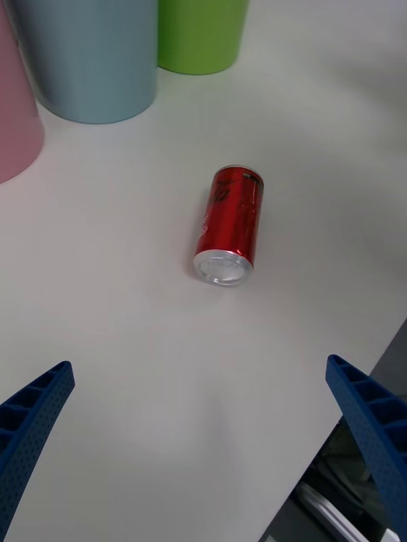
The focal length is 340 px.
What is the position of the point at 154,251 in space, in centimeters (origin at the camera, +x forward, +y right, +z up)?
(32.4, -4.6, 1.9)

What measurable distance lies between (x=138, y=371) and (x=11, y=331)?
10.9 centimetres

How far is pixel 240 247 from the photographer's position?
0.904 feet

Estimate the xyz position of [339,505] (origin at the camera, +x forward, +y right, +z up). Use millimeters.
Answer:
(600, 242, -418)

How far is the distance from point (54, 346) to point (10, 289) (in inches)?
2.63

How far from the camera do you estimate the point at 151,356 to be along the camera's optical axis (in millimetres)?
275

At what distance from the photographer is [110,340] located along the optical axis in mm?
278

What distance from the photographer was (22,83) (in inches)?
12.20

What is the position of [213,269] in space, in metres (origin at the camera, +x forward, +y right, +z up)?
(0.292, 0.009, 0.001)

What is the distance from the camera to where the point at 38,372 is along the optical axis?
259 mm

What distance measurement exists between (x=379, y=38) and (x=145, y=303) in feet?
2.039

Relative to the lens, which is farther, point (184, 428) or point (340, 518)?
point (340, 518)

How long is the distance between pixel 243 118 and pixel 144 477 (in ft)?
1.324

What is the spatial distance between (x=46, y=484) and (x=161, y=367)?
4.25 inches

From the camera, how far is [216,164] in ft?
1.276

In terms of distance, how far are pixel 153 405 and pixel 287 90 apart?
444 mm

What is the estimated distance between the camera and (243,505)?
233 millimetres

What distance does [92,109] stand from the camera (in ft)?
1.248

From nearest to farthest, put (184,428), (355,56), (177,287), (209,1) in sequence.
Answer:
(184,428), (177,287), (209,1), (355,56)

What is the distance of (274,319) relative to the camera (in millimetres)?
302

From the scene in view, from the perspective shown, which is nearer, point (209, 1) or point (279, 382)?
point (279, 382)

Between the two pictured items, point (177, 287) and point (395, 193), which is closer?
point (177, 287)

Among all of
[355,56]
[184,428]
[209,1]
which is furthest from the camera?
[355,56]
